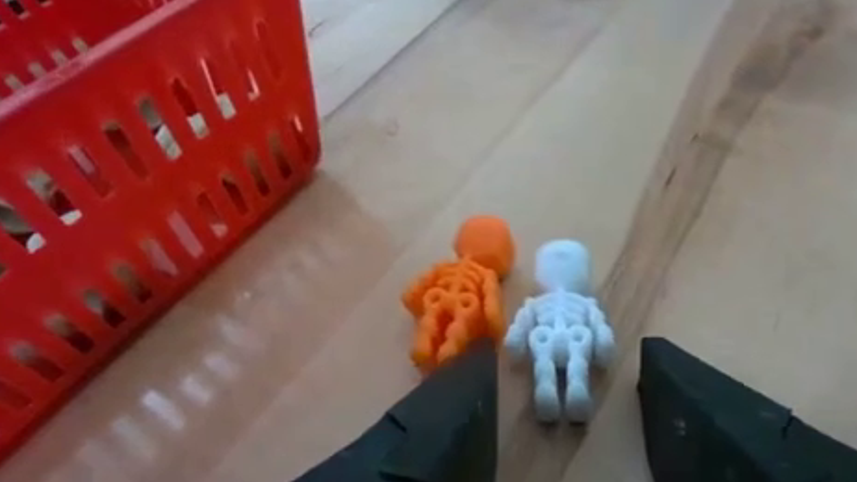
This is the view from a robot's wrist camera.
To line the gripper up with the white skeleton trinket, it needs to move 0.2 centimetres to the left.
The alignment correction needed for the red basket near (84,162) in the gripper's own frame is 8.7 centimetres to the left and 3.6 centimetres up.
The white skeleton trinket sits 10.9 centimetres from the camera.
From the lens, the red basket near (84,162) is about 10.6 centimetres away.
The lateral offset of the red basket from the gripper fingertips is 8.7 centimetres to the left.
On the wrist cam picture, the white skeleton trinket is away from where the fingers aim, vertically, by 0.8 centimetres up.
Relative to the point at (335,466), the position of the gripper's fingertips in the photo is higher.
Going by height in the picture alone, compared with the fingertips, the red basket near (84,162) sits higher.
